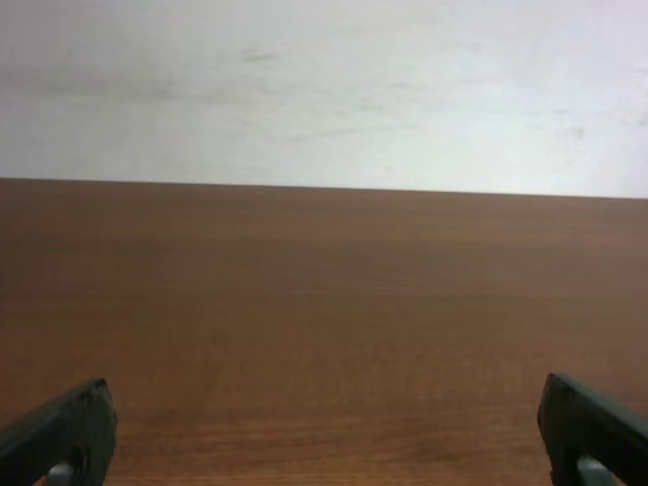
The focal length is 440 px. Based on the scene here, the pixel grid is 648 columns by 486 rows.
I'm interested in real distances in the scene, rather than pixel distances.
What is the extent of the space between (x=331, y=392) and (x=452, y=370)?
0.10 meters

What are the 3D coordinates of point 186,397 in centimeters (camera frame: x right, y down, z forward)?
(-9.4, 10.7, 30.2)

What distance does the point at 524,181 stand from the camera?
2.106 feet

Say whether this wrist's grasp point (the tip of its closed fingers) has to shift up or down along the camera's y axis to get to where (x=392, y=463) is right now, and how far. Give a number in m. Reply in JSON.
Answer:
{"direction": "down", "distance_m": 0.102}

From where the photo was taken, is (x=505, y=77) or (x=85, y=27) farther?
(x=505, y=77)

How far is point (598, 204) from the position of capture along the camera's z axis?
2.094 ft

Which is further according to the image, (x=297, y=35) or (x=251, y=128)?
(x=251, y=128)

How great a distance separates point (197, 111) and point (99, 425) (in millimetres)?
532

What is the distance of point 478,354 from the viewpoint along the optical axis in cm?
35.5

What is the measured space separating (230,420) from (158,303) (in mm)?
145

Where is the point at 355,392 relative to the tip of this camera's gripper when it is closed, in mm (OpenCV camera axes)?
(22, 74, 220)

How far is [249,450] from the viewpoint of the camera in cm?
27.1

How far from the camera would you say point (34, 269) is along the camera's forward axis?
41.9 cm

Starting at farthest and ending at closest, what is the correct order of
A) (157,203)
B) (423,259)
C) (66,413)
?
(157,203)
(423,259)
(66,413)

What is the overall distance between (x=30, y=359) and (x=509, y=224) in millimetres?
527

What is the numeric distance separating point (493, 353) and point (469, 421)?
0.08 m

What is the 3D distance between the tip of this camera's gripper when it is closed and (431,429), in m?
0.23

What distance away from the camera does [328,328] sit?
0.37 m

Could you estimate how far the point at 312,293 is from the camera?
0.41 meters

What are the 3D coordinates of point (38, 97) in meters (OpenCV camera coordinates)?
(-0.356, -0.181, 0.547)

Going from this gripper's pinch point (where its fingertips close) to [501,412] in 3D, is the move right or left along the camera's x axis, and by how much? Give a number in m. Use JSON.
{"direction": "right", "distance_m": 0.125}

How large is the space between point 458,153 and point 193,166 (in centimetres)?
36.8

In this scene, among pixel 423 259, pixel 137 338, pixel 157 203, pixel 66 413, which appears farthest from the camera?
pixel 157 203

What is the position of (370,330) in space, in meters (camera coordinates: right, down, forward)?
(0.040, 0.074, 0.374)

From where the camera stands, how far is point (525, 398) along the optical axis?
1.041 ft

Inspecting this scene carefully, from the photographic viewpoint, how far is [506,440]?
28.6 centimetres

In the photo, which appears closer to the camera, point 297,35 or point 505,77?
point 297,35
